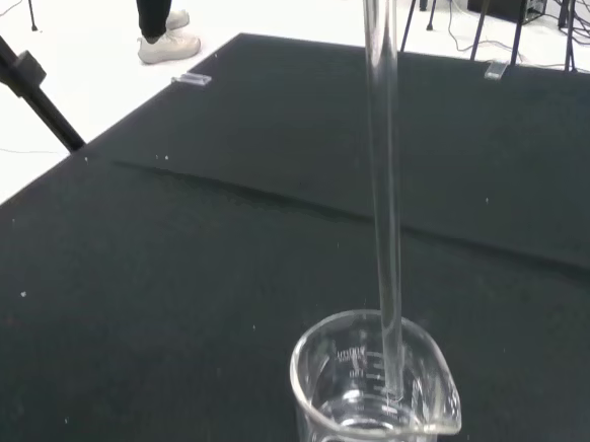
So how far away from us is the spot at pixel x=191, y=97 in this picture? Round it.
Looking through the camera, the spot at pixel x=191, y=97 is about 0.71 metres away.

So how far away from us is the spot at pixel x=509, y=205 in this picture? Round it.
Looking through the camera, the spot at pixel x=509, y=205 is about 0.52 metres away.

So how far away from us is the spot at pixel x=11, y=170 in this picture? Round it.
Looking through the camera, the spot at pixel x=11, y=170 is about 2.01 metres away.

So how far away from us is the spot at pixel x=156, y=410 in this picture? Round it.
Looking through the camera, the spot at pixel x=156, y=410 is about 0.38 metres away.

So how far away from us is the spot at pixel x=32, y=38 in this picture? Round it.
Looking through the camera, the spot at pixel x=32, y=38 is about 2.95 metres away.

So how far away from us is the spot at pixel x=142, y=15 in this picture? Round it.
Looking through the camera, the spot at pixel x=142, y=15 is about 2.47 metres away.

